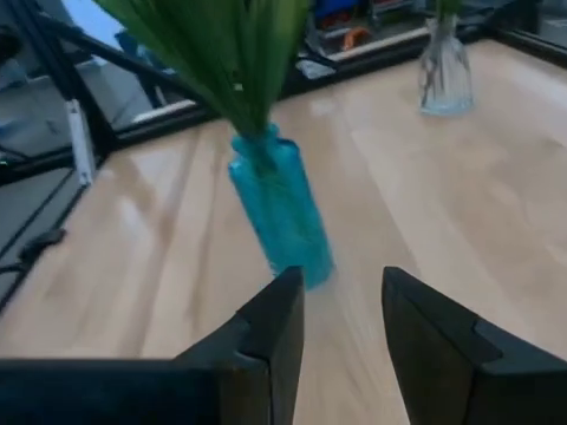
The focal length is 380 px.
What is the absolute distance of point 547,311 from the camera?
23.2 cm

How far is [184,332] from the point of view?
12.42 inches

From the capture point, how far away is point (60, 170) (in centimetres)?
74.0

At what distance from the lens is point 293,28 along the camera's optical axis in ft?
0.690

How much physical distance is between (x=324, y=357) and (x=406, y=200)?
0.179m

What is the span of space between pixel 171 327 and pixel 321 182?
0.720 ft

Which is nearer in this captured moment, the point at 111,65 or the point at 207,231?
the point at 207,231

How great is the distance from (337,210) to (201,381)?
0.357 metres

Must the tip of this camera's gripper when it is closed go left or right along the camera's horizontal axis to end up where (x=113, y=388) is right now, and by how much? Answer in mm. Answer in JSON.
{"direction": "left", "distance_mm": 33}

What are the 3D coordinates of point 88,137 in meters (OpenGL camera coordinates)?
(-0.336, 0.129, -0.679)

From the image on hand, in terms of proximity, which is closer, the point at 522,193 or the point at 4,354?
the point at 522,193

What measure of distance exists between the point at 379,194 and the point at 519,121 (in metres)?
0.193

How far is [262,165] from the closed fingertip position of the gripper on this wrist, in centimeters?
15.8

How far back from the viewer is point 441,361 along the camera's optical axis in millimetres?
66

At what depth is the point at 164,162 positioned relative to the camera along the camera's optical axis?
621 mm

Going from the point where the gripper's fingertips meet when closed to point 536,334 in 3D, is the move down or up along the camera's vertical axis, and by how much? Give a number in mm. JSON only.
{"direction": "down", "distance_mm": 56}

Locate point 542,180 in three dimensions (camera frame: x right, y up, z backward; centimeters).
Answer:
(23.5, 2.9, -32.7)

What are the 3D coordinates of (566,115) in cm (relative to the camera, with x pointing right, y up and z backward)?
(31.3, 10.8, -39.7)

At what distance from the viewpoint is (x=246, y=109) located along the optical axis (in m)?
0.230

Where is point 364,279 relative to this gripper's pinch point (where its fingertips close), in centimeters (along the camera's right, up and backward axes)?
(4.7, -3.4, -19.3)

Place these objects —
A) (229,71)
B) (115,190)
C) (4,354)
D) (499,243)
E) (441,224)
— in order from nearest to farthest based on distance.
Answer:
(229,71) < (499,243) < (441,224) < (4,354) < (115,190)

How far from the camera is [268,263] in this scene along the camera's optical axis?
1.151 feet

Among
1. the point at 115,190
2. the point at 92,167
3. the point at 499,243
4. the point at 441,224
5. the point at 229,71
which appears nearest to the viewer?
the point at 229,71

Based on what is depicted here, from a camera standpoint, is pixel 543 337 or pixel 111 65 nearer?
pixel 543 337

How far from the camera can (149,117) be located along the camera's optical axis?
774 millimetres

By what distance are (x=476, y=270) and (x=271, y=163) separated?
0.562 ft

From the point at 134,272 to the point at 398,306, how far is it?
0.369 metres
